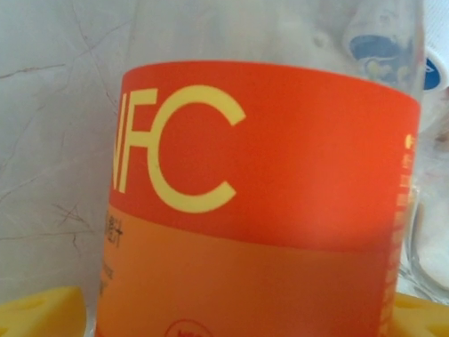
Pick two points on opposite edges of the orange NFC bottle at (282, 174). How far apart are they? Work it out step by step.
Real span ≈ 5.3 cm
Edges: (114, 158), (409, 187)
Apparent span = √((409 - 114)² + (187 - 158)²) = 296 px
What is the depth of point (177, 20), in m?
0.09
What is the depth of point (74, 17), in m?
0.09
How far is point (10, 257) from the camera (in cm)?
8.9
